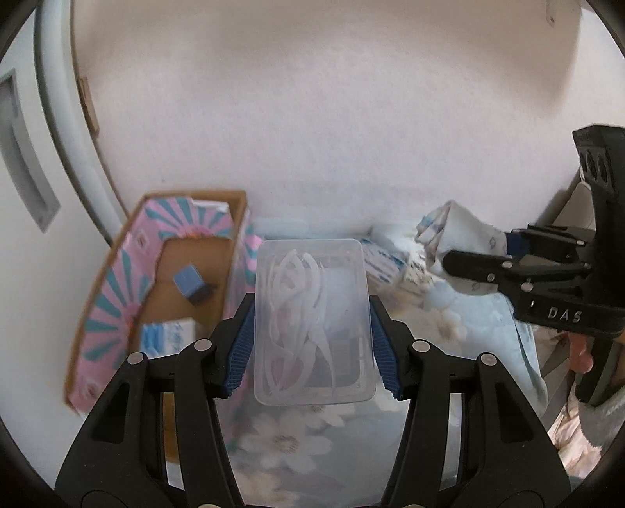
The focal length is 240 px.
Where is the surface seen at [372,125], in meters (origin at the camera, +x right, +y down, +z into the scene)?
(0.069, -0.138, 0.257)

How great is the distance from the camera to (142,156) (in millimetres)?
254

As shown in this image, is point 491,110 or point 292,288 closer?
point 292,288

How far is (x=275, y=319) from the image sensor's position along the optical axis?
0.108 meters

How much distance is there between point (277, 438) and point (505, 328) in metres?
0.338

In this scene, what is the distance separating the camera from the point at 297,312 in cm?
10.8

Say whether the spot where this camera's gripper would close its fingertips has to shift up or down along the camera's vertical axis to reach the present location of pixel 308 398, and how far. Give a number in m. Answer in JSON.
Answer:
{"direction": "down", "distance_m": 0.036}

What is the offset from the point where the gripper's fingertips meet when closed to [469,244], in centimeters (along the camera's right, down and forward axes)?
(10.3, -3.3, 0.5)

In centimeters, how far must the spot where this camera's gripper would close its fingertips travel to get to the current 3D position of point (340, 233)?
25.6

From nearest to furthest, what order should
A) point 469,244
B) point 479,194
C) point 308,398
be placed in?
1. point 308,398
2. point 469,244
3. point 479,194

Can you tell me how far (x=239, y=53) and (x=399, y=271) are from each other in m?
0.331

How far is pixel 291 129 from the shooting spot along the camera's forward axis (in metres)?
0.258

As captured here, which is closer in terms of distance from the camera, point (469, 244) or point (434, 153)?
point (469, 244)

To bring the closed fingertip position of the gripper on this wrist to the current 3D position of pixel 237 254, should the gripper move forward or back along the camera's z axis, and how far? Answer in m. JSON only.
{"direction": "forward", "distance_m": 0.097}

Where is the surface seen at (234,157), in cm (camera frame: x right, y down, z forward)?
(-9.9, -10.6, 27.9)

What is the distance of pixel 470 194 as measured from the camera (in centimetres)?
33.7

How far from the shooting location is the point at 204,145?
0.856 feet

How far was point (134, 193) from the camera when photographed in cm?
29.4

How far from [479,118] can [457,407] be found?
0.365 m

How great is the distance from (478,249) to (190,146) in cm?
31.7

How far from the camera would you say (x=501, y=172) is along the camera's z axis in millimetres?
301

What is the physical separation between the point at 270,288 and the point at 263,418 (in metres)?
0.171

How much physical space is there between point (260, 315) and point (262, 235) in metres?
0.253

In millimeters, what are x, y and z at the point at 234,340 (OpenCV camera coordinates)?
(-30, 37, 82)

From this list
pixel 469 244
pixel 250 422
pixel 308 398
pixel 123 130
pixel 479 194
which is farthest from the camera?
pixel 479 194

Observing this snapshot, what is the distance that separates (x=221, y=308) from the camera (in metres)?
0.178

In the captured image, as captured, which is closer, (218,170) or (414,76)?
(414,76)
